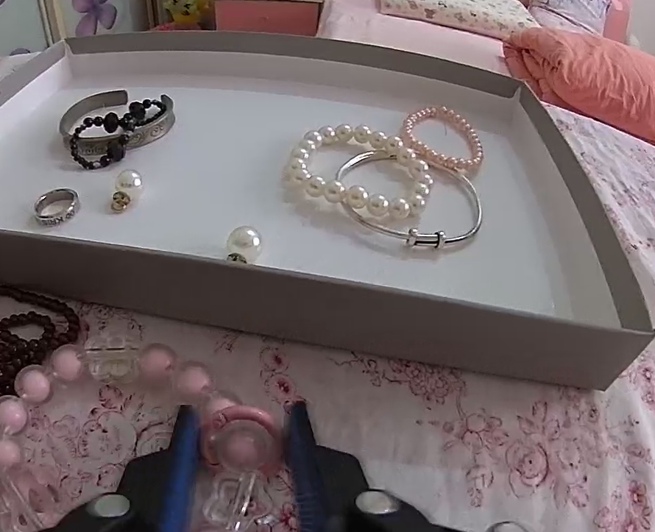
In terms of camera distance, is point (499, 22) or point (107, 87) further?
point (499, 22)

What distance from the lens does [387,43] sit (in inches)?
49.48

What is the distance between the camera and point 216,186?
7.72 inches

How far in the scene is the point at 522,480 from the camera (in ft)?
0.394

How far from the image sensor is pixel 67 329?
0.136 m

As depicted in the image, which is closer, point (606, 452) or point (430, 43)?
point (606, 452)

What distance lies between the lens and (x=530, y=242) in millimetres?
196

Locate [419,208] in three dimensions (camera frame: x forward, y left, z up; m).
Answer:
(0.195, -0.040, 0.025)

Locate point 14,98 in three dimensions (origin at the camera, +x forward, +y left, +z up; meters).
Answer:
(0.225, 0.192, 0.113)

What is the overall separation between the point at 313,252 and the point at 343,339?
1.84 inches

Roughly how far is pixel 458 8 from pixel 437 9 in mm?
86

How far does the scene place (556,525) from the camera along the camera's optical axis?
110 millimetres

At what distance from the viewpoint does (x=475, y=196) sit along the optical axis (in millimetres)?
208

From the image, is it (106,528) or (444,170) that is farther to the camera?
(444,170)

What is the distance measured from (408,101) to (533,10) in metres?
1.907

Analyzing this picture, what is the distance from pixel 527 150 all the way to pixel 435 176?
75mm

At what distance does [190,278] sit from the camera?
124 mm
